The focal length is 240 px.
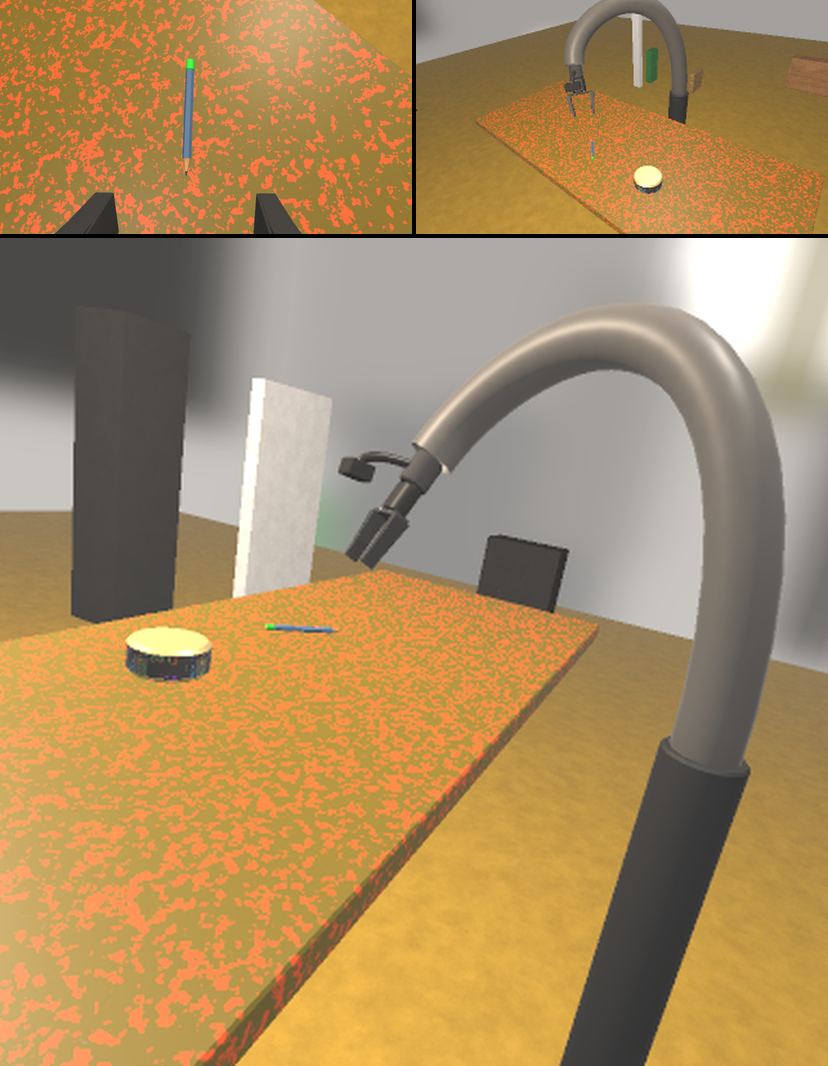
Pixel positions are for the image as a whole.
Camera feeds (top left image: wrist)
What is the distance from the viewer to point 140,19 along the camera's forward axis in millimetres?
251

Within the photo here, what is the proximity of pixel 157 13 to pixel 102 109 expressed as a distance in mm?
115

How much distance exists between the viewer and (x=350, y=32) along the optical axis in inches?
8.99

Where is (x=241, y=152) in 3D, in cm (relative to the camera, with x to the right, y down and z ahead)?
(3.1, 3.1, 21.1)

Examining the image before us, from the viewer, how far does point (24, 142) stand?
0.757 feet

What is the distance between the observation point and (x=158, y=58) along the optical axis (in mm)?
239

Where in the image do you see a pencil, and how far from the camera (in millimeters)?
(188, 114), 215 millimeters

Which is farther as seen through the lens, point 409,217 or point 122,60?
point 122,60

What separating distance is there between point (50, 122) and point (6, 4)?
157 millimetres

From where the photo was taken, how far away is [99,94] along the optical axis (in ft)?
0.77

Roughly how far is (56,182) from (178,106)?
0.13 m

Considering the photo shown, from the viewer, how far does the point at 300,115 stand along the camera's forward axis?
8.44 inches

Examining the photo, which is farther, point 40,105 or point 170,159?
point 40,105

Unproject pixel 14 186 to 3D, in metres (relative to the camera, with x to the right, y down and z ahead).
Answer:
(-0.179, 0.064, 0.222)

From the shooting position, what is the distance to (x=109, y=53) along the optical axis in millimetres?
245

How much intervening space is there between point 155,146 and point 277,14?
17.7 centimetres

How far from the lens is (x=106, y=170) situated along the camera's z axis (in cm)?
21.8

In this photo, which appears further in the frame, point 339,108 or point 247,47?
point 247,47
